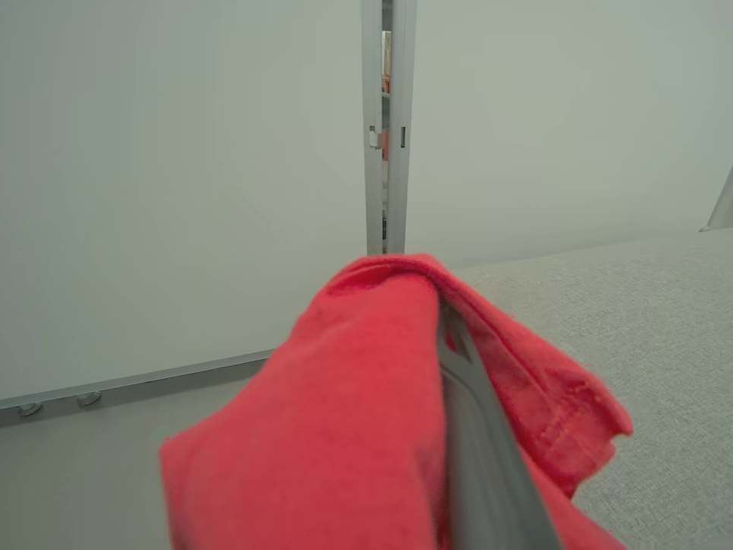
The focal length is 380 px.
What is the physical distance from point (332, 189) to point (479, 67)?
33.4 cm

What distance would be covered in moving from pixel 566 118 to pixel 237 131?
620 millimetres

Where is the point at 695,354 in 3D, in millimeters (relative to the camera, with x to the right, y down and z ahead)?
(311, 76, 313)

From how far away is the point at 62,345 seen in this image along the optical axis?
68.7 centimetres

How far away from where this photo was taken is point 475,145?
0.695 m

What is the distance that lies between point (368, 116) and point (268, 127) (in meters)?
0.162

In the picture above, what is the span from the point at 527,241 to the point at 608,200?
0.232m

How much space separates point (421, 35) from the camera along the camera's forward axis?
1.926 feet

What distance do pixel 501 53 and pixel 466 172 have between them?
0.213 metres

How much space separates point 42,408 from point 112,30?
691mm

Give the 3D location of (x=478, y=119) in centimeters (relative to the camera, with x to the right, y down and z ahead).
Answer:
(20.8, -28.9, 67.3)

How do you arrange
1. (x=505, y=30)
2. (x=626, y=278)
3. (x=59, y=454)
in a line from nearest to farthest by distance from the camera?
(x=626, y=278) < (x=505, y=30) < (x=59, y=454)

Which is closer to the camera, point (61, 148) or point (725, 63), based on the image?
point (61, 148)

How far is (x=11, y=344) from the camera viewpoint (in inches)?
26.12

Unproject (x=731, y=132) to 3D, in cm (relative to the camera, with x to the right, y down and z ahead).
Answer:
(93.4, -36.9, 82.4)

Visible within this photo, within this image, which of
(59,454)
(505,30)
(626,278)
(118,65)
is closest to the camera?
(626,278)

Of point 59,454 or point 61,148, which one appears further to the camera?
point 59,454

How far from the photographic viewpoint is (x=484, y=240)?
0.803 m

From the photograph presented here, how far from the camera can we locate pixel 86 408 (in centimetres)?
76.2

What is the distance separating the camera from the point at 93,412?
2.466 feet

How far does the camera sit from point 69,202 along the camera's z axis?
1.922 feet

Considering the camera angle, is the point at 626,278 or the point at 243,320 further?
the point at 243,320

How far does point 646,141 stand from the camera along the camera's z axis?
77.9cm
